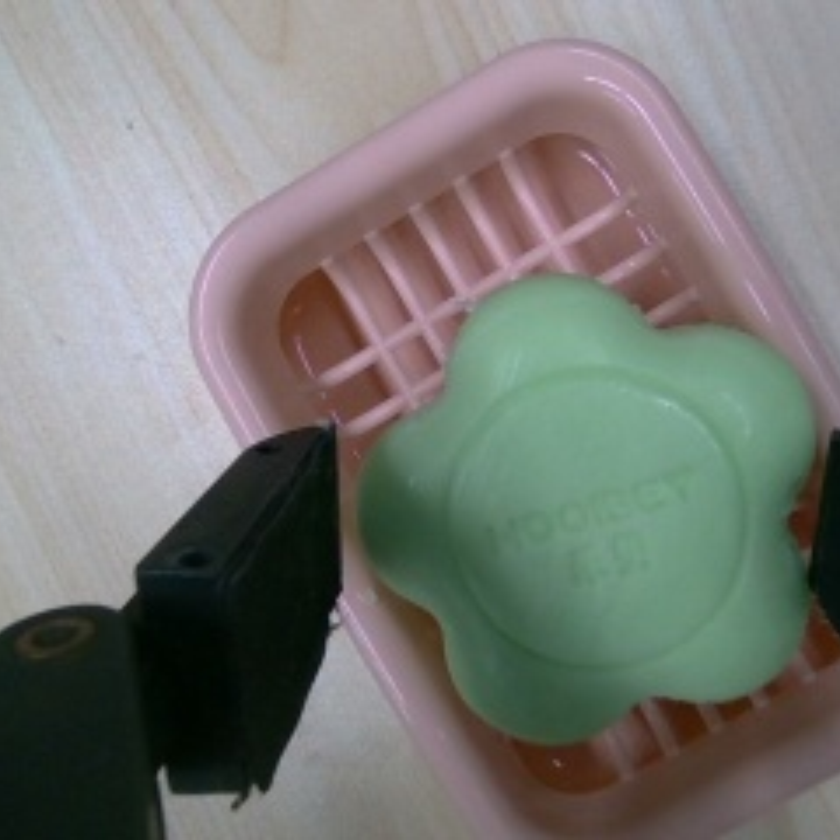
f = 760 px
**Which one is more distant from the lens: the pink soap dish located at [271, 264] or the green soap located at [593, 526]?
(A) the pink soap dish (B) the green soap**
(A)

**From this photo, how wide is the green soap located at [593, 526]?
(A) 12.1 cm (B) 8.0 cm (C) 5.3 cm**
(C)

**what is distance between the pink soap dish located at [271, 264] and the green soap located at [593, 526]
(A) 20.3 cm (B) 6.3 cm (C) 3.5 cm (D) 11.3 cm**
(B)

